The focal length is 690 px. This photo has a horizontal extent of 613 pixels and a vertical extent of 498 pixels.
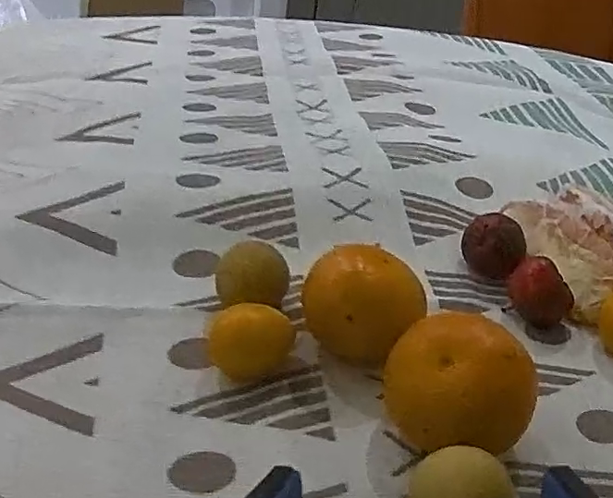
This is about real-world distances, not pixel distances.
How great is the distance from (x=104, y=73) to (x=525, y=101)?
27.0 cm

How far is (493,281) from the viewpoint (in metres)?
0.265

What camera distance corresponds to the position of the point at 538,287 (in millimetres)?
236

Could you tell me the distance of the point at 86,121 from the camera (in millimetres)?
350

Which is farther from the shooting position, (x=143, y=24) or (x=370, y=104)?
(x=143, y=24)

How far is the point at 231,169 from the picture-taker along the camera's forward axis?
1.014 feet

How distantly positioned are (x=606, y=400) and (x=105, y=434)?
6.38 inches

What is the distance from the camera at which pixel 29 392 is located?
199 millimetres

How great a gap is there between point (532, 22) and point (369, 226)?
0.553 meters

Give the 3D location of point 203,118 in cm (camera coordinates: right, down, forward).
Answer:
(-5.5, -6.9, 35.8)

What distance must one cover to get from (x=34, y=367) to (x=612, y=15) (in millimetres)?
831

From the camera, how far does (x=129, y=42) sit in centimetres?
46.7

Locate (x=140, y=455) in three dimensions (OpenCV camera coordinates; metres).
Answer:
(-0.048, 0.057, 0.184)

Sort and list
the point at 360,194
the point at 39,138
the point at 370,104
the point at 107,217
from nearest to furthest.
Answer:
the point at 107,217, the point at 360,194, the point at 39,138, the point at 370,104

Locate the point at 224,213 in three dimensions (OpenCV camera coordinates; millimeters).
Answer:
(-34, -14, 278)

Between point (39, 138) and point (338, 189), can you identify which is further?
point (39, 138)

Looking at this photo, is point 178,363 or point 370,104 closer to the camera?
point 178,363

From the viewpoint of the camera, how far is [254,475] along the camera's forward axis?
0.182 metres

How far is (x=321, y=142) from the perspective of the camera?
1.103 feet

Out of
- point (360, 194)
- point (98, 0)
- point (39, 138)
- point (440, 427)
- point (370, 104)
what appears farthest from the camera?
point (98, 0)

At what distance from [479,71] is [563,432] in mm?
319

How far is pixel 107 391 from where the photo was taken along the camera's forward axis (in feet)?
0.668

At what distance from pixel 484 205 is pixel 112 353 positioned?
180mm
